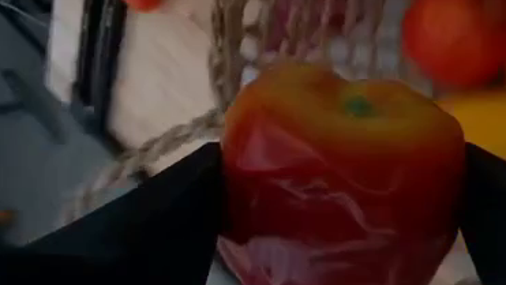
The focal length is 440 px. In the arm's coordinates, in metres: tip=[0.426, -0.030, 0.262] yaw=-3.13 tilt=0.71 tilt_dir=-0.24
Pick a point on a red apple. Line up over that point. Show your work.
Red apple: at (341, 186)
Spot straight below the gripper: (346, 165)
Offset right in the image ≈ 0.015 m
Offset up in the image ≈ 0.006 m, after correcting for the viewing angle (in raw pixels, the point is below the landing spot)
Image right, in the arm's axes = (cos(yaw), sin(yaw)) = (cos(-3.13), sin(-3.13)) = (-1.000, -0.012)
Image up, in the arm's axes = (-sin(yaw), cos(yaw)) = (0.012, -1.000)
Move = offset right × image right + offset up × image up = 0.015 × (-1.000, -0.012) + 0.006 × (0.012, -1.000) = (-0.015, -0.006) m
New position = tip + move = (0.426, -0.030) + (-0.015, -0.006) = (0.411, -0.036) m
Distance to move = √((-0.015)² + (-0.006)²) = 0.016 m
Lined up before the move (within 0.02 m)? 0.016 < 0.02, so yes
